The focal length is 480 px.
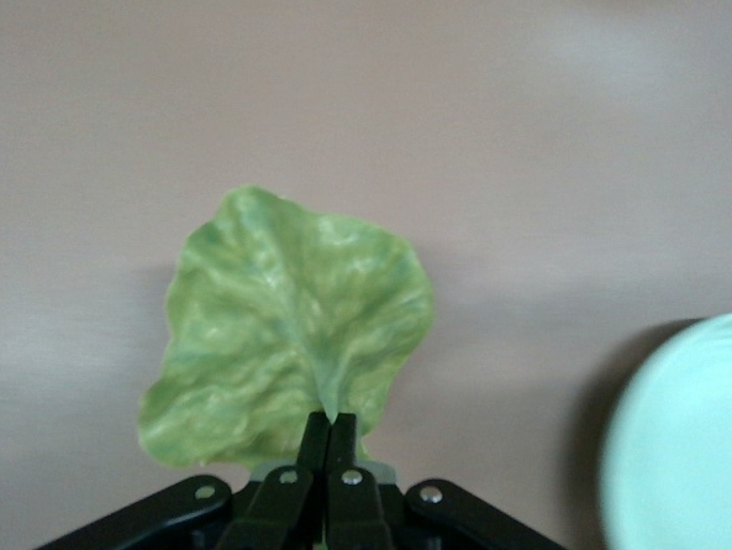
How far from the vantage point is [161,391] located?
6.38 inches

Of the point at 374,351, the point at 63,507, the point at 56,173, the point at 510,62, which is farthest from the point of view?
the point at 510,62

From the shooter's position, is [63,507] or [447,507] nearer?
[447,507]

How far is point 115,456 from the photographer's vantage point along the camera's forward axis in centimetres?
24.1

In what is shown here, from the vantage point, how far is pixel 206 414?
162mm

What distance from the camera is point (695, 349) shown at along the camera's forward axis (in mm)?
265

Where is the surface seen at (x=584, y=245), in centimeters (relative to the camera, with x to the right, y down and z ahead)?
(13.0, -1.8, 28.3)

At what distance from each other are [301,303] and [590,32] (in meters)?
0.27

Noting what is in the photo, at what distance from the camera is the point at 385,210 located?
27.3 centimetres

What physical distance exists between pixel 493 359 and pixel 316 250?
5.63 inches

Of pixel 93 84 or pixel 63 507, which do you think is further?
pixel 93 84

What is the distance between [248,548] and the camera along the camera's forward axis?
8.9cm

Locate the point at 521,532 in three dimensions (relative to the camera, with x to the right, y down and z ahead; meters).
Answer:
(0.032, 0.053, 0.098)

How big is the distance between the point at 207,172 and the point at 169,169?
21 mm

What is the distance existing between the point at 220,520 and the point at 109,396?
0.17 meters

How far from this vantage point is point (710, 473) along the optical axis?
0.869ft

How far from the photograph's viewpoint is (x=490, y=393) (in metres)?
0.27

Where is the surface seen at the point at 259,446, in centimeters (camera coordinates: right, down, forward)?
(-3.6, 5.9, 16.3)

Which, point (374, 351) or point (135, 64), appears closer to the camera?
point (374, 351)

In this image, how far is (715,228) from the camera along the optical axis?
0.29 m

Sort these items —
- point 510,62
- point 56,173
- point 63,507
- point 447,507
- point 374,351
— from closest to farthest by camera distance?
point 447,507
point 374,351
point 63,507
point 56,173
point 510,62

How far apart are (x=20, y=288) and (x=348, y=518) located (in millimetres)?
237
